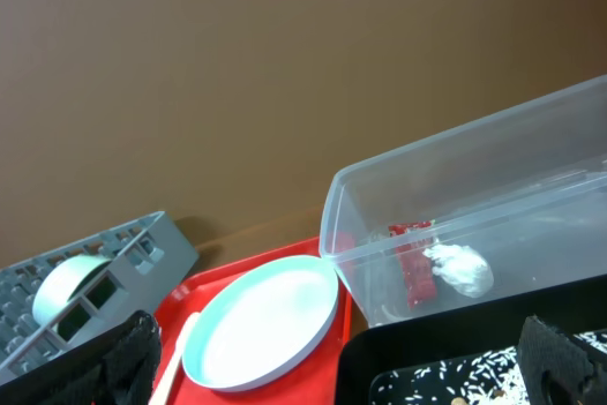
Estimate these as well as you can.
To be level with the red tray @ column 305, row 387, the gripper must still advance 15.1 centimeters.
Getting the TCP in line with the red tray takes 3.0 centimeters left and 21.1 centimeters down.
